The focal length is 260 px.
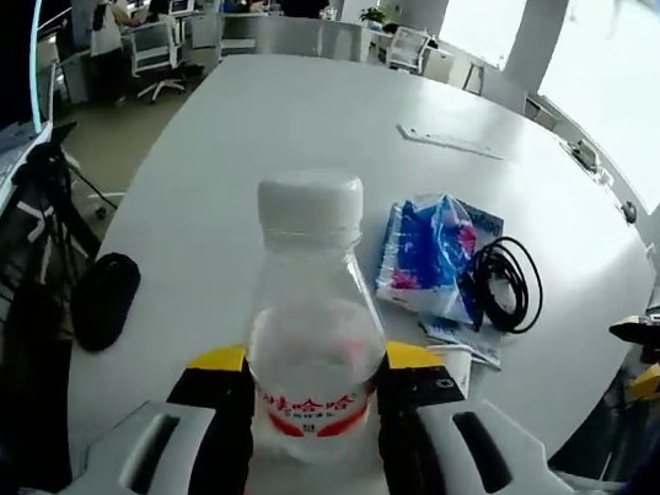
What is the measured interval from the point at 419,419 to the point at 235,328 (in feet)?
0.570

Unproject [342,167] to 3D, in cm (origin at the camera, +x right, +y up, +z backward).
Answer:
(1.8, 11.0, -34.9)

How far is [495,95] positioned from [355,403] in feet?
5.665

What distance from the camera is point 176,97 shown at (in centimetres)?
197.4

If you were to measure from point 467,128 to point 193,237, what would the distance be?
0.680 meters

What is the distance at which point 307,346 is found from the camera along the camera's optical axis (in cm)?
7.8

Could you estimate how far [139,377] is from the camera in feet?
0.491

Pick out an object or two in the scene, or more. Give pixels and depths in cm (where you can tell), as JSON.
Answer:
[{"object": "blue tissue pack", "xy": [432, 254], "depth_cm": 22.3}, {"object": "flat white strip", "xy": [447, 139], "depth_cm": 48.5}, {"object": "coiled black cable", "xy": [506, 284]}, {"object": "clear plastic water bottle", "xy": [311, 333]}, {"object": "small white cup", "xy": [452, 366]}, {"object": "white table", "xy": [283, 112], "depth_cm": 42.9}]

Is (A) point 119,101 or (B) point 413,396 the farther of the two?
(A) point 119,101

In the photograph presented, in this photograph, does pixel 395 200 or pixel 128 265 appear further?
pixel 395 200

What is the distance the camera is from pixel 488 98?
1.136 metres

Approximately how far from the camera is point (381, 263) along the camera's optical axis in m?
0.235

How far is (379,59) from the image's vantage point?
2616 mm

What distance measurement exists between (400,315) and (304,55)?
3.250 feet

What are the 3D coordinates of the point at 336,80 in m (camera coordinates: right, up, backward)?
(0.022, 0.451, -0.600)

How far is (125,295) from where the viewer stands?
177 millimetres

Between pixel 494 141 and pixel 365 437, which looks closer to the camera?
pixel 365 437

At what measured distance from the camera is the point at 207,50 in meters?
3.230
